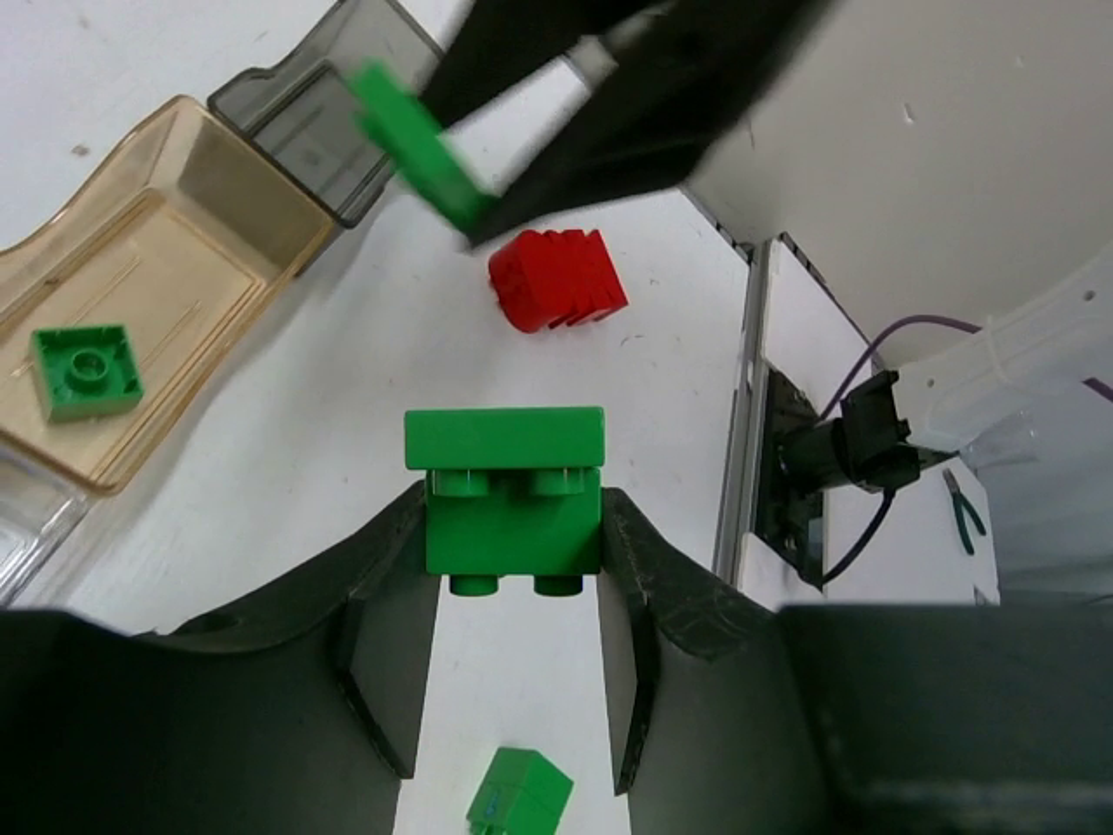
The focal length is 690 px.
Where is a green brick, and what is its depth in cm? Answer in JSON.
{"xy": [470, 439], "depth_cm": 10.9}
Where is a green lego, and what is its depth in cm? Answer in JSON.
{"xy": [87, 369], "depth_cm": 27.7}
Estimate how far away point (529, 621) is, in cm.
40.6
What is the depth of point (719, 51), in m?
0.152
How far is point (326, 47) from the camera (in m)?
0.407
